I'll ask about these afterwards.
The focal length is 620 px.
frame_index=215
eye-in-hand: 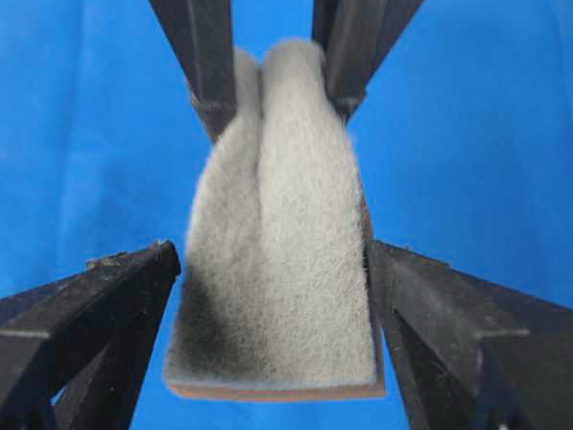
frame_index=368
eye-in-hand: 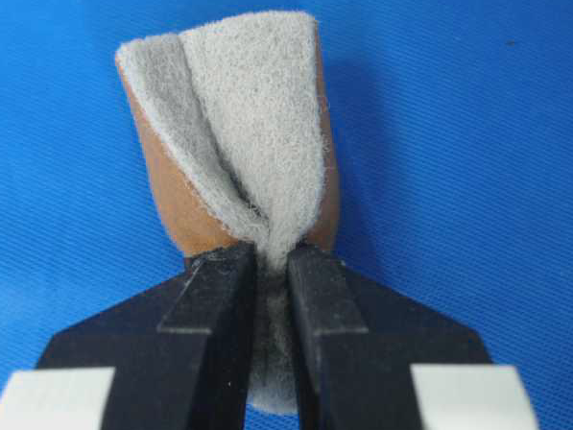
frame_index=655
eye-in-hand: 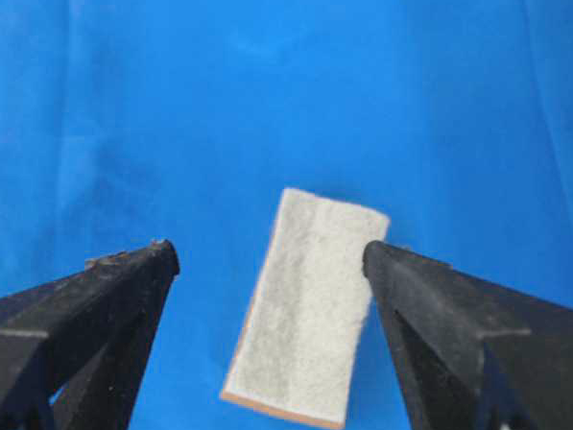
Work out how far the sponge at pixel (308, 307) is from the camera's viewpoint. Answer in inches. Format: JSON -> {"estimate_in": 11.8}
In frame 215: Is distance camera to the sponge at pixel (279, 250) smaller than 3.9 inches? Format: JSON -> {"estimate": false}
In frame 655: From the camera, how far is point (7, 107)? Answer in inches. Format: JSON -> {"estimate_in": 14.6}
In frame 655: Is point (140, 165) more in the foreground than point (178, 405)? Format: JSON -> {"estimate": false}
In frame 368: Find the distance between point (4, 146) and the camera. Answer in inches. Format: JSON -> {"estimate_in": 7.5}
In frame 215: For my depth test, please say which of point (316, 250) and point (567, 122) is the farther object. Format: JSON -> {"estimate": "point (567, 122)"}
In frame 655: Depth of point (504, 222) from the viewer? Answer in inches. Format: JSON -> {"estimate_in": 13.7}
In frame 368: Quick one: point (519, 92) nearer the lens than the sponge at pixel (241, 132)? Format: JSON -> {"estimate": false}
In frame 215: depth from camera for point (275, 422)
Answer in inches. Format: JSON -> {"estimate_in": 11.2}
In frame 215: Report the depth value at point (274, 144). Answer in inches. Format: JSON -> {"estimate_in": 7.1}
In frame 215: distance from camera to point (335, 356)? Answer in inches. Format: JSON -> {"estimate_in": 5.7}
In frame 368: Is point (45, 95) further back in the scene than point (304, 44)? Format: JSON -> {"estimate": true}
